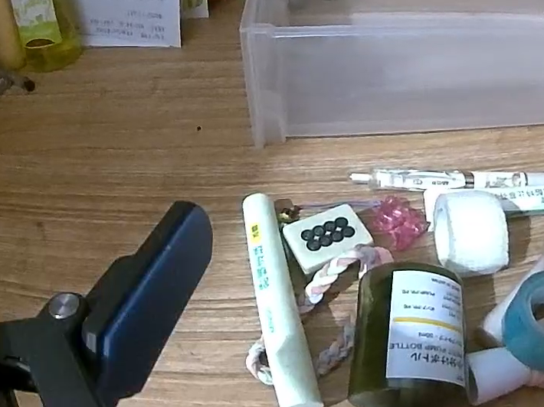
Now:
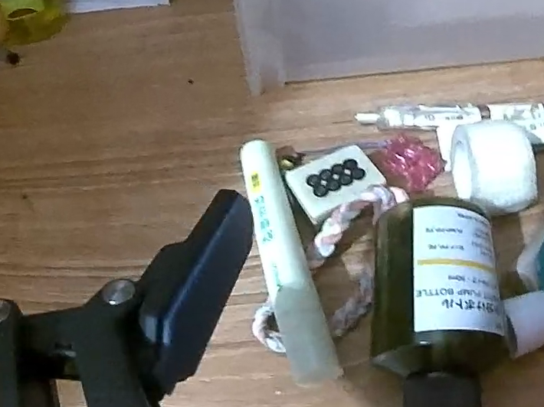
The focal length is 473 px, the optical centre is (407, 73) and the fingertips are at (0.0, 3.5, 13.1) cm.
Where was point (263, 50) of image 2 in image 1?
[267, 106]
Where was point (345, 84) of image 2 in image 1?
[342, 142]
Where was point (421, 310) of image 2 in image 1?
[392, 360]
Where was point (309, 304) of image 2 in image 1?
[297, 345]
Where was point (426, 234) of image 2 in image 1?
[402, 295]
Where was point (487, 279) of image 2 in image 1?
[453, 337]
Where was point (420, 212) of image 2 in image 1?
[398, 275]
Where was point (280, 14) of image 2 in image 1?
[284, 74]
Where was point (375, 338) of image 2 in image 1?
[353, 379]
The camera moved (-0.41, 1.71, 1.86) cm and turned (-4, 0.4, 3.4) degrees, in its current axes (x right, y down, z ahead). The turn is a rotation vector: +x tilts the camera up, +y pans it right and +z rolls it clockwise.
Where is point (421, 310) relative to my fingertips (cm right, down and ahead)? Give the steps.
Match in image 1: (392, 360)
Lens distortion: large, but it mostly cancels out here
Without the rotation = (392, 360) rotated by (4, -0.4, -3.4) degrees = (405, 317)
Disparity in x = 405 - 421 = -16 px
Pixels from centre = 405 - 407 = -2 px
Depth = (focal length * move right - pixels from centre * move ahead) / disparity = (473 * (-0.41) - (-2) * 1.86) / (-16) = (-193.93 - (-3.72)) / (-16) = -190.21 / (-16) = 11.9 cm
Right of the camera ~ 0.4 cm
Down from the camera ~ 6.6 cm
Offset = (right, down, depth) - fingertips = (0.4, 6.6, 11.9) - (0.0, 3.5, 13.1) = (0.4, 3.1, -1.2) cm
Between the fingers? no
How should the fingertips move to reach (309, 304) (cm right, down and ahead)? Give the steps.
Match in image 1: (297, 345)
Lens distortion: too large to triangulate
Depth by eye ~ 13.5 cm
Right of the camera ~ -3.1 cm
Down from the camera ~ 7.4 cm
Offset = (right, down, depth) - fingertips = (-3.1, 7.4, 13.5) - (0.0, 3.5, 13.1) = (-3.1, 3.9, 0.4) cm
Between the fingers? no
